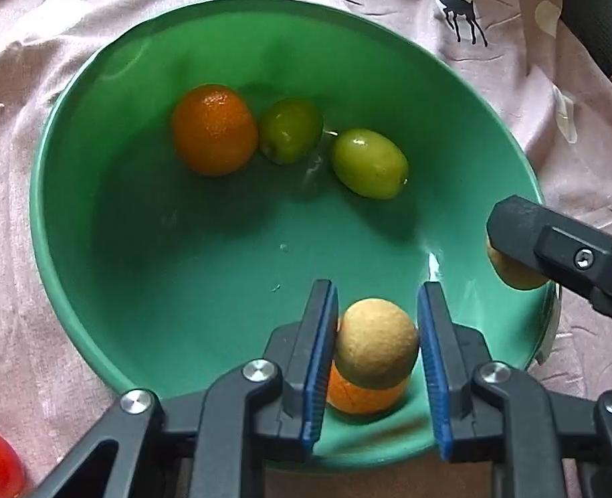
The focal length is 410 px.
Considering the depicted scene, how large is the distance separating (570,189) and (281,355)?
0.34 m

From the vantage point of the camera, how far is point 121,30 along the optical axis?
0.24 m

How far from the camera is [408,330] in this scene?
0.11 metres

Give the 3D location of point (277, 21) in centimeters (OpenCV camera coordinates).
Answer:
(-1.9, -11.4, 18.7)

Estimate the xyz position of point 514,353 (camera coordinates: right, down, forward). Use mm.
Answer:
(75, 41, 134)

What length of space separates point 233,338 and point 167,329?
0.098 ft

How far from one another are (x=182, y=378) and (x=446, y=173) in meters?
0.17

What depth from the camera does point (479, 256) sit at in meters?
0.19

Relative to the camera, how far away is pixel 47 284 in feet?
0.32

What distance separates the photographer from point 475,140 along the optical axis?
19.4cm

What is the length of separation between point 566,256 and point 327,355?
2.56 inches

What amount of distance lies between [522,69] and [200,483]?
0.49 metres

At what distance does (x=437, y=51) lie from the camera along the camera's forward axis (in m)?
0.32

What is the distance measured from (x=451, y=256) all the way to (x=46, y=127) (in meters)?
0.20

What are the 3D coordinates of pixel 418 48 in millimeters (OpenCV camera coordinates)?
(56, -104, 190)

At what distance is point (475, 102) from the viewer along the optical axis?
186 mm

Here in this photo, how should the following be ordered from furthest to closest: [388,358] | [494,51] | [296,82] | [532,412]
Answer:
[494,51]
[296,82]
[388,358]
[532,412]

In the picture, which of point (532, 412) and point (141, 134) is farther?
point (141, 134)

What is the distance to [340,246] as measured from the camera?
0.713 ft

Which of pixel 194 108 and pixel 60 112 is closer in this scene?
pixel 60 112

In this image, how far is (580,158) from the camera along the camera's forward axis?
358mm

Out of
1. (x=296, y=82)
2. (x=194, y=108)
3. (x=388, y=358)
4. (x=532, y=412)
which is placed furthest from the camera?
(x=296, y=82)
